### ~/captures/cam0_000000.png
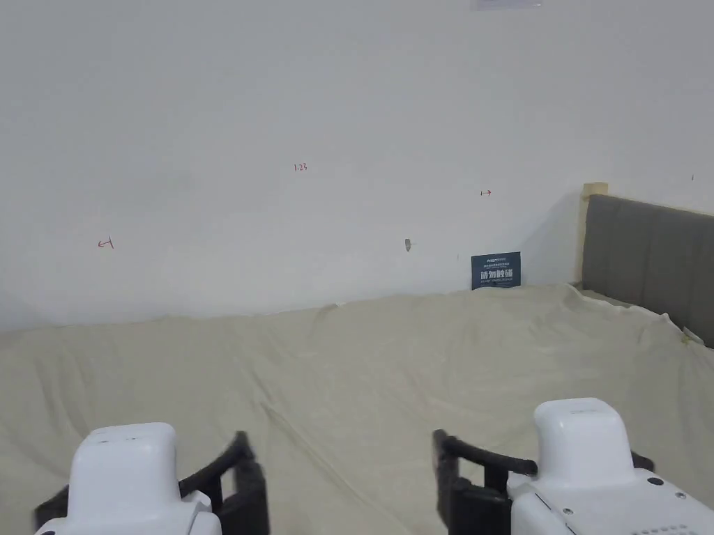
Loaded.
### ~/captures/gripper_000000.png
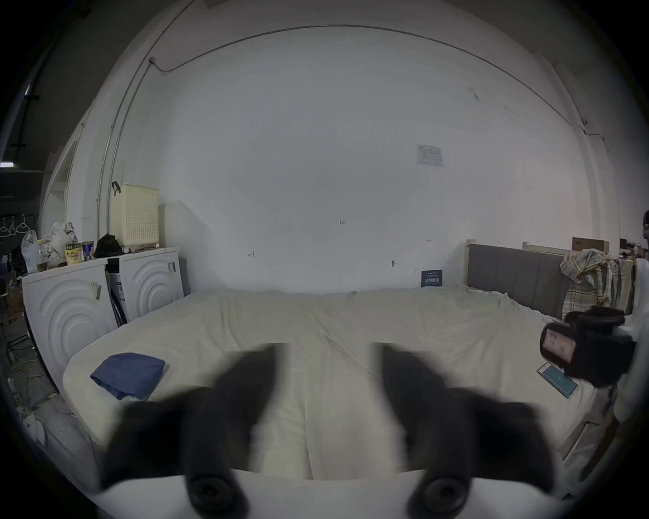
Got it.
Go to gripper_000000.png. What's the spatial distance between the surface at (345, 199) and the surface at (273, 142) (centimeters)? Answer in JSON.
{"value_cm": 66.8}
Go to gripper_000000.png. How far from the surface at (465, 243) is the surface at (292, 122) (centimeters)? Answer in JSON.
{"value_cm": 156.4}
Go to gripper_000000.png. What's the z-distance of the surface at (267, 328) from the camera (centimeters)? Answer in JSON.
{"value_cm": 71.5}
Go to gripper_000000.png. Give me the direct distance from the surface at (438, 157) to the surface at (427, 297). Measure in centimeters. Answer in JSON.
{"value_cm": 102.5}
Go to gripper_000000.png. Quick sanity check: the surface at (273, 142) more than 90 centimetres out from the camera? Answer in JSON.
{"value": true}
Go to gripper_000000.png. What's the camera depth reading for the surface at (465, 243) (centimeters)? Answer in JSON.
{"value_cm": 120.6}
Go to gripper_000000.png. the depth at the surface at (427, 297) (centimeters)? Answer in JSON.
{"value_cm": 100.0}
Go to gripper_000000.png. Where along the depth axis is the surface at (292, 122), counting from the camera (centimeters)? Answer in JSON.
{"value_cm": 115.8}
